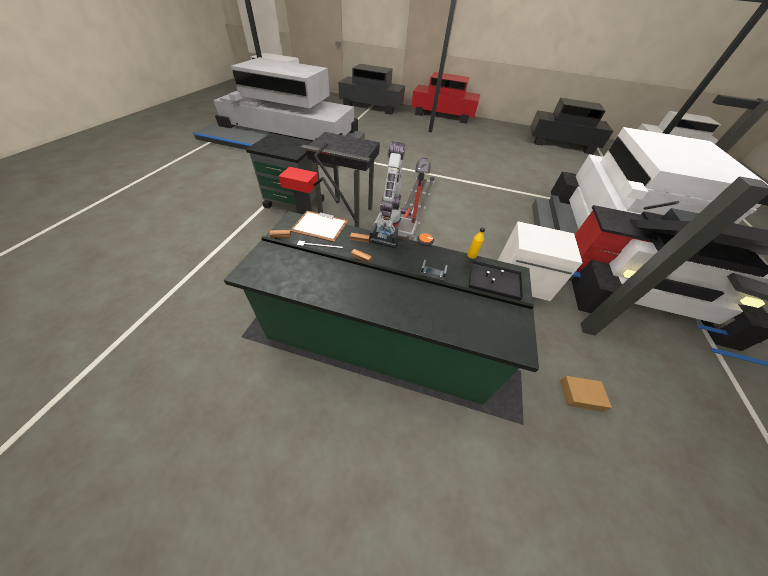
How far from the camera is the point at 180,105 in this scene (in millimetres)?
6171

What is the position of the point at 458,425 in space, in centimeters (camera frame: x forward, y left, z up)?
(213.4, -57.8, -106.6)

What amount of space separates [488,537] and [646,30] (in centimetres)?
874.8

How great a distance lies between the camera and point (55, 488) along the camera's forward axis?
5.663 ft

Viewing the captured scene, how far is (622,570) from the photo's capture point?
1.657 m

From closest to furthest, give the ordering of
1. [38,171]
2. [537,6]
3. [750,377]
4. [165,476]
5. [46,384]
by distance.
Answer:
[165,476], [46,384], [750,377], [38,171], [537,6]

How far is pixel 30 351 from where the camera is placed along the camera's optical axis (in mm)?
2285

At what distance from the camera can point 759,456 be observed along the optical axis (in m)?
2.136

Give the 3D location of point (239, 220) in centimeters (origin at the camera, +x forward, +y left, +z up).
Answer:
(361.4, 189.8, 88.7)

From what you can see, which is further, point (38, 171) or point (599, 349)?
point (38, 171)

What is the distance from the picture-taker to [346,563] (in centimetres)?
159.7

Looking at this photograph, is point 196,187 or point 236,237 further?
point 196,187

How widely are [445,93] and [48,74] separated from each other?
23.682ft

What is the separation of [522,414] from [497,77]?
7.431 m

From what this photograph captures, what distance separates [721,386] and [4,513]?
542.2 centimetres

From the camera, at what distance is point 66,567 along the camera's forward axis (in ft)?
4.961

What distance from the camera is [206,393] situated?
216.2cm

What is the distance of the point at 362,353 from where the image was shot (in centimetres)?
219.0

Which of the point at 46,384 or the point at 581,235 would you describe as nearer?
the point at 46,384

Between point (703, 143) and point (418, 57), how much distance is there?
5783 millimetres

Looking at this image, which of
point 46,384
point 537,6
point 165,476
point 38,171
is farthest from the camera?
point 537,6

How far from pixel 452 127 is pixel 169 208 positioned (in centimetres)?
590.3

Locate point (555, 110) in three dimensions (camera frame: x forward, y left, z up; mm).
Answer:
(5942, -3704, 3833)
